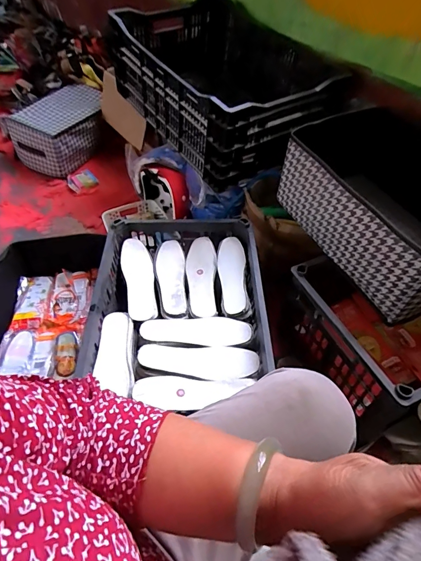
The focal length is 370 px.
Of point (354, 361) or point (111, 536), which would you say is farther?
point (354, 361)

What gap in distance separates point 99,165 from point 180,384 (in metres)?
1.27

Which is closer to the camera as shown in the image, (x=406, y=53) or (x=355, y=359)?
(x=355, y=359)

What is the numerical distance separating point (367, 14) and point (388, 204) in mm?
468

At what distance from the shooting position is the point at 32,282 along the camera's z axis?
1.06 m

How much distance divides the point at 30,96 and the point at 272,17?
53.39 inches

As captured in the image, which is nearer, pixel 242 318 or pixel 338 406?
pixel 338 406

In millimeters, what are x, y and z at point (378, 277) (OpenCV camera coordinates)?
(314, -6, 699)

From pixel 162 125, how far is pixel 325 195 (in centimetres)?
57.3

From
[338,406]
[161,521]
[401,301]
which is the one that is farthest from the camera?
[401,301]

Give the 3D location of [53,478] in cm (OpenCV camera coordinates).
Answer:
(-10.3, 12.9, 24.0)

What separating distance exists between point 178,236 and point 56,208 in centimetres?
72.8

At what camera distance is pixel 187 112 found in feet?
3.11

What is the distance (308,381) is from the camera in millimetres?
437

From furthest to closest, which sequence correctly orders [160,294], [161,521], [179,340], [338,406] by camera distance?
[160,294] > [179,340] > [338,406] > [161,521]

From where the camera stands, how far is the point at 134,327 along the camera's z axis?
0.78 meters

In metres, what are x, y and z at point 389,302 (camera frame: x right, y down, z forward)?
(0.336, 0.042, 0.704)

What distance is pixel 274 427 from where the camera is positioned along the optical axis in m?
0.40

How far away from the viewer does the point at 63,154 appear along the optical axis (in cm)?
151.4

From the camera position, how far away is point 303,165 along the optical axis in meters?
0.79

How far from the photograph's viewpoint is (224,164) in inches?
35.70

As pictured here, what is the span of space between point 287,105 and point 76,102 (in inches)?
45.24

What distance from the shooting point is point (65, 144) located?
1482 mm
